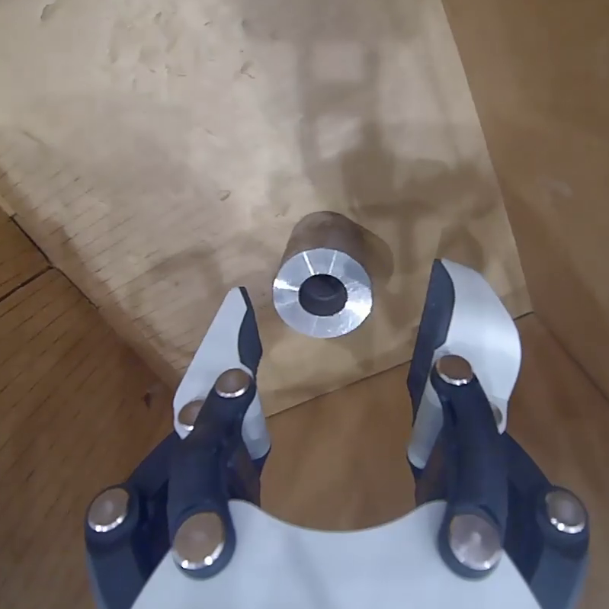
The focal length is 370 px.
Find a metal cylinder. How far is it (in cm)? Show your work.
Pixel: (312, 296)
Endpoints: (277, 275), (369, 275)
Size in the image = 369 - 277 = 92 px
Physical size ~ 3.4 cm
Depth = focal length * physical size / size in the image = 370 * 3.4 / 92 = 13.7 cm
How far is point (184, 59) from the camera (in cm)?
14.7
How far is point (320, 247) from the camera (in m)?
0.14
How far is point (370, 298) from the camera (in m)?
0.14
